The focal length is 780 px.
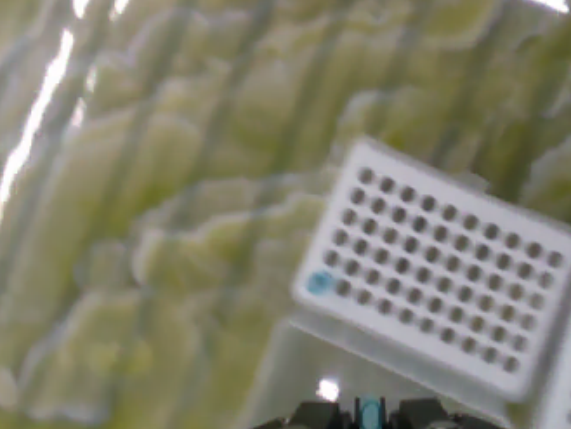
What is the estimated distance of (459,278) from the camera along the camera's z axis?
0.351 m

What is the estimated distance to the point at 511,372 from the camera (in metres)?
0.347

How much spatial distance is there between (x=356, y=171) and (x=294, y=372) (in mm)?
125

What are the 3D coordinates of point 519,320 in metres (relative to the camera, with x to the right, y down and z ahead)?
(0.106, 0.048, 0.346)

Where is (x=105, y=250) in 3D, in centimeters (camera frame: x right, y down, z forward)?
(-9.6, 1.9, 44.0)

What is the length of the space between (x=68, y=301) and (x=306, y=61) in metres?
0.182

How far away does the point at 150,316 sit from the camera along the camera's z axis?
436 millimetres

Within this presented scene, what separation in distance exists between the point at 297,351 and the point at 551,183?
16.0cm

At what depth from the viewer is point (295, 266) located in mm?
420

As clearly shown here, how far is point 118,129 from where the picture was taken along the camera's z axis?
0.437 metres

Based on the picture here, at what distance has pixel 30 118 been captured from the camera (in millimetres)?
446

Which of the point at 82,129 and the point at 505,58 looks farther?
the point at 82,129

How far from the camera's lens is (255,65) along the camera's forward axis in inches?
16.63

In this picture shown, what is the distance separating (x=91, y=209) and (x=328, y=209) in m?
0.148

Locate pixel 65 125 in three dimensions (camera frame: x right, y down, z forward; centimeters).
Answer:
(-11.8, -4.8, 44.3)

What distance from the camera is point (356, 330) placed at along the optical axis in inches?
15.63

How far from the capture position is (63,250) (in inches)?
17.49

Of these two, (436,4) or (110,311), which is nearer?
(436,4)

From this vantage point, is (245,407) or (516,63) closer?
(516,63)

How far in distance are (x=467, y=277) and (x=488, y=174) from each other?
74 millimetres

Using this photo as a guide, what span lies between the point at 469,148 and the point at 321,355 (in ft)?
0.440
